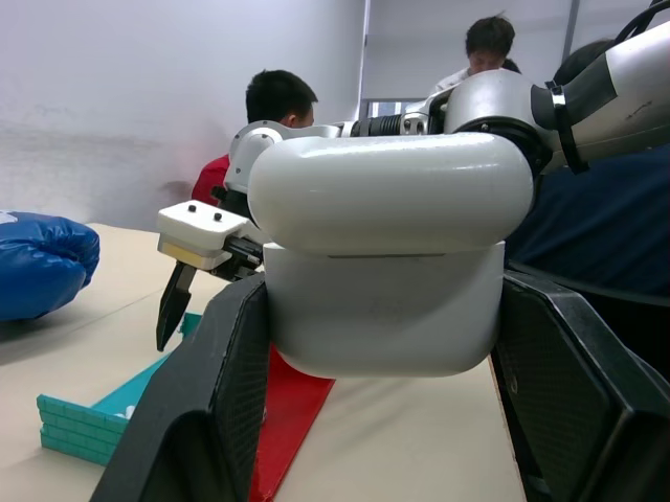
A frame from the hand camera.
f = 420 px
From the viewpoint of this photo, the case at (86,427) is 23.3 cm away.
The depth of the spot at pixel (497,263) is 8.5 cm.
The distance from the spot at pixel (165,370) to the case at (86,427) is 21.8 cm.
Ranking the spot at pixel (288,208) and the spot at pixel (217,230) by depth, the farther comes out as the spot at pixel (217,230).
The depth offset of the spot at pixel (383,286) relative to the spot at pixel (165,370) is 2.1 cm.
From the look of it, the spot at pixel (334,298) is 8.6 cm from the camera.
From where the picture was taken, the spot at pixel (440,237) is about 7.6 cm away.
